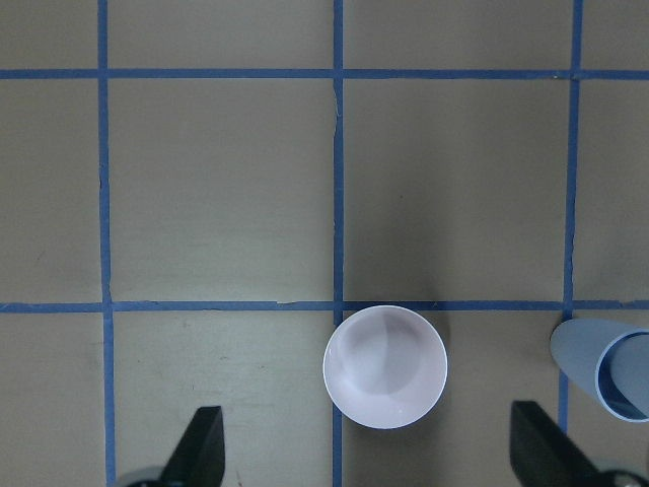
How far is the spot at 27,202 located from the spot at 274,89 in metres? Tell me briefly.
Somewhere around 0.281 m.
Please tell me whether the spot at 628,358 or the spot at 274,89 is farther from the camera. Tell me briefly.
The more distant is the spot at 274,89.
Say the depth of the spot at 73,276. In metres, please. Tell me briefly.
I'd say 0.496 m.
